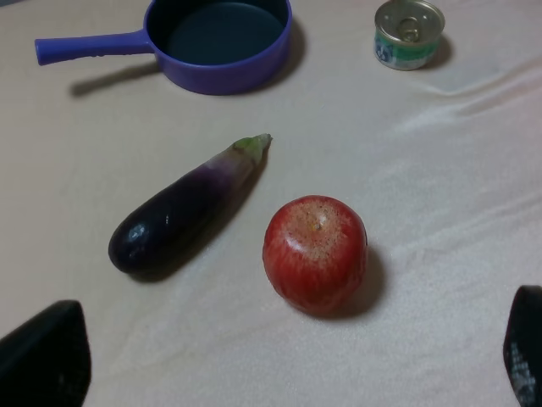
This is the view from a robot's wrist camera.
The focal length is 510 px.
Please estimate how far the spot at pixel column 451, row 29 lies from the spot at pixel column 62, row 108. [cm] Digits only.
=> 40.1
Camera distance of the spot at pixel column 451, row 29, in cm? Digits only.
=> 54.0
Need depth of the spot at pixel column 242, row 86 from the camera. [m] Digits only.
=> 0.496
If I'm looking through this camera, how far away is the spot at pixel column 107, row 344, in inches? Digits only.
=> 14.6
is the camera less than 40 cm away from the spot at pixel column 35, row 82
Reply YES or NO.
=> NO
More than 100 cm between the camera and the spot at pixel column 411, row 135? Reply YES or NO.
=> NO
